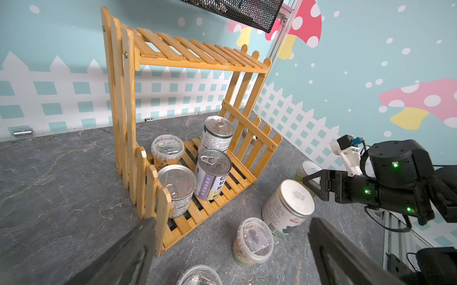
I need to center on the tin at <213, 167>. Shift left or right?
Left
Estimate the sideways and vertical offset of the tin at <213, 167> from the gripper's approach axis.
Left: 3.6 centimetres, then down: 11.3 centimetres
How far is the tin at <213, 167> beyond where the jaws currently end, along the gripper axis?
20.7 centimetres
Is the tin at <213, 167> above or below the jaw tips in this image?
Above
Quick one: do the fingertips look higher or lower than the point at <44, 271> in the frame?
Higher
